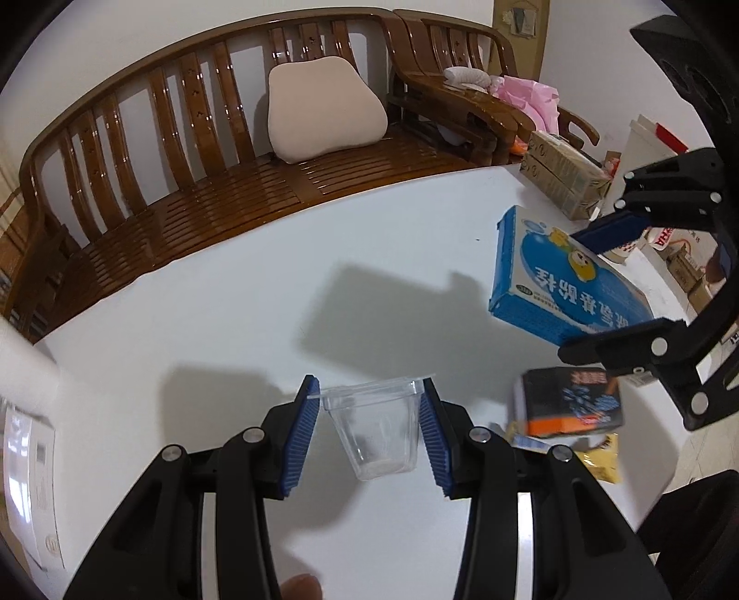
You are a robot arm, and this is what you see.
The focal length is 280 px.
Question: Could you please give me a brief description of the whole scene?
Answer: Two black grippers are holding items over a white table, with a transparent container in the one at the front and a blue box in the one at the right. A black-and-orange box and a gold-coloured wrapper lie on the table. Behind it is brown slatted wooden seating with a beige cushion, and assorted boxes and bags are gathered to the right.

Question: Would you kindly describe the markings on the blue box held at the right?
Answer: It has large white Chinese characters and a yellow cartoon-like figure, and it appears upside down.

Question: Compute the depth of the black-and-orange box at pixel 571,399 in camera coordinates. (Unit: centimetres)
Answer: 15.4

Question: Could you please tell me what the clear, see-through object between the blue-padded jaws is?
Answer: A clear plastic cup

